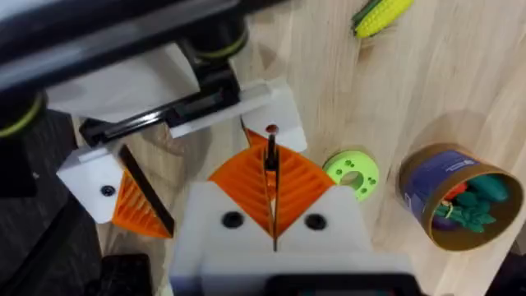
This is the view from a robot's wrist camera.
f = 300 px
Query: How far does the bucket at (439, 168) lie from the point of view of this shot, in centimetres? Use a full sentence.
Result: From the lens, the bucket at (439, 168) is about 41.7 cm away.
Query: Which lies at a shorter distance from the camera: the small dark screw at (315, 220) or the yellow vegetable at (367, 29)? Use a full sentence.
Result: Checking the small dark screw at (315, 220) against the yellow vegetable at (367, 29), the one with less depth is the small dark screw.
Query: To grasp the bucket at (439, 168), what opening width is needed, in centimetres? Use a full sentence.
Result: The real width of the bucket at (439, 168) is roughly 11.7 cm.
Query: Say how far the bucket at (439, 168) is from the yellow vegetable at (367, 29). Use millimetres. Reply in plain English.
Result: Straight-line distance, the bucket at (439, 168) to the yellow vegetable at (367, 29): 218 mm.
